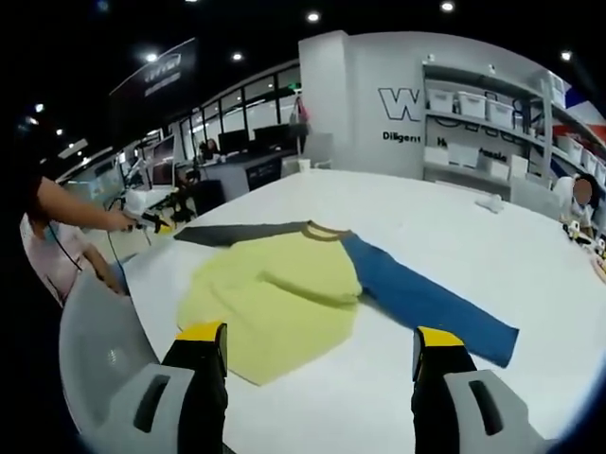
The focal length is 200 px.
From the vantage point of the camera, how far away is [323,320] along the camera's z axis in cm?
28.9

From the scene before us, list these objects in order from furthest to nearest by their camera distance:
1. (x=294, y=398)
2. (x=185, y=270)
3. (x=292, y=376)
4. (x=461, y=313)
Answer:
(x=185, y=270), (x=461, y=313), (x=292, y=376), (x=294, y=398)

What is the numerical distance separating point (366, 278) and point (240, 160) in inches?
96.84

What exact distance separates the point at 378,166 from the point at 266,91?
2.831 meters

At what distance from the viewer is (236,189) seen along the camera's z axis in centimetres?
236.9

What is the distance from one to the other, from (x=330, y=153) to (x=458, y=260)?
2242mm

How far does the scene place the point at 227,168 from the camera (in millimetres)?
2266

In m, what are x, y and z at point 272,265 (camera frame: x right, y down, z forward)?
(-0.084, 0.057, 0.394)

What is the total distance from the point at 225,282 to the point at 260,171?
7.353 feet

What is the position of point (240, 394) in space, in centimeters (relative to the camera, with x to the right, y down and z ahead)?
(-9.5, 20.3, 18.4)

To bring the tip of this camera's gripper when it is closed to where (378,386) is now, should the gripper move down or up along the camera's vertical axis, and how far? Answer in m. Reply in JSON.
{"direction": "down", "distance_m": 0.130}

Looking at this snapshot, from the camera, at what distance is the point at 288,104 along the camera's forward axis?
3.185 metres

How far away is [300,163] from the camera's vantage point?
1119mm

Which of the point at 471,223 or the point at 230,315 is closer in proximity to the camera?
the point at 230,315

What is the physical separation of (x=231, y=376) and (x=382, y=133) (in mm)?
2802

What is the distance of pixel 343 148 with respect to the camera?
2458mm

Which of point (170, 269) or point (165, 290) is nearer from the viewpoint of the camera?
point (165, 290)

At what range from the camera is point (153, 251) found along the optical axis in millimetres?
516

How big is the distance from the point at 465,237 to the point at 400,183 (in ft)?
1.666

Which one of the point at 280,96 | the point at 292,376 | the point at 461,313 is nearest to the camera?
the point at 292,376

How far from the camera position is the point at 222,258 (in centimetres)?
44.1

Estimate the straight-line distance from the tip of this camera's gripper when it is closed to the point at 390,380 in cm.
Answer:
16.4

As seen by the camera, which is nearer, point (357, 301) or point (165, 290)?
point (357, 301)

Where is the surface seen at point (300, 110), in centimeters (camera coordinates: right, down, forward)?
(-18.8, -172.8, 234.3)

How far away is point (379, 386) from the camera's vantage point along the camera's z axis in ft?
0.614

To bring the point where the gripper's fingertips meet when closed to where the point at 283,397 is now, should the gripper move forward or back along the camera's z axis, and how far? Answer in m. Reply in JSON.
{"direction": "forward", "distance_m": 0.057}

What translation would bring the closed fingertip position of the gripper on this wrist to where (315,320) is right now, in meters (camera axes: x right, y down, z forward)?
(-0.009, 0.073, 0.162)
